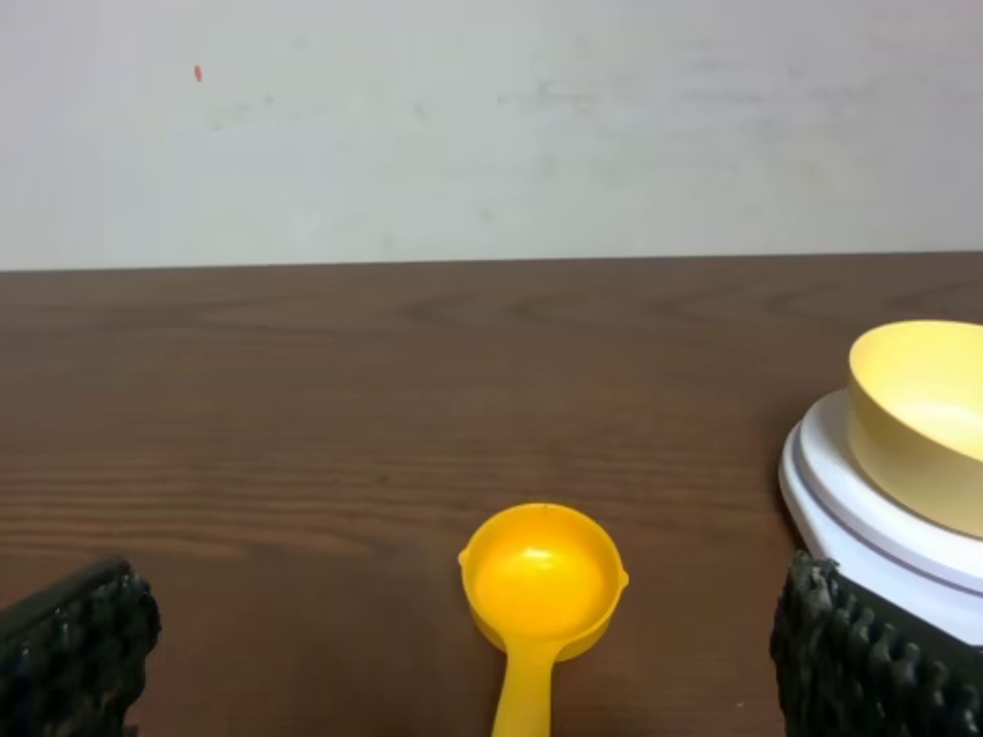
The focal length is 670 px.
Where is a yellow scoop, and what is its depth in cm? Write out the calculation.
Position in the image: (543, 576)
Opposite edges: (483, 630), (615, 604)
Span in the image = √((615 - 483)² + (630 - 604)²) = 135 px
Real span ≈ 5.4 cm
Distance = focal length · real span / span in the image = 670 · 5.4 / 135 = 26.8 cm
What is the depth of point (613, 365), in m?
0.460
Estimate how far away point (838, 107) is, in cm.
55.1
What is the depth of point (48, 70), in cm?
51.2
